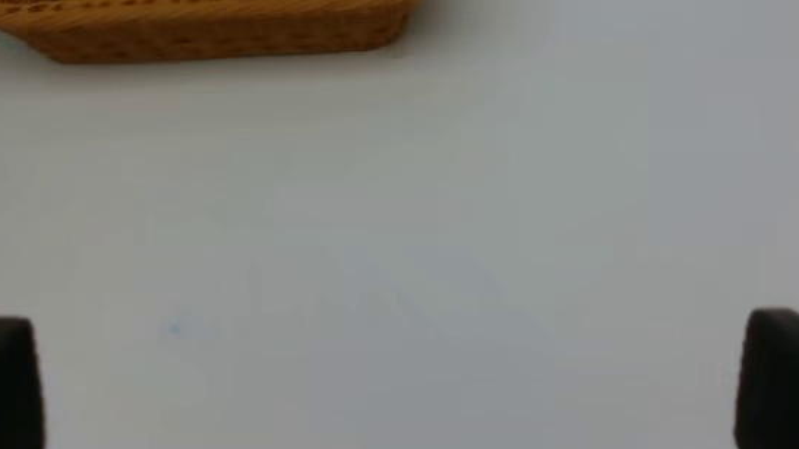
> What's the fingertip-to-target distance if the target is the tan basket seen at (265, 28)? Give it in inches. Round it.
about 17 inches
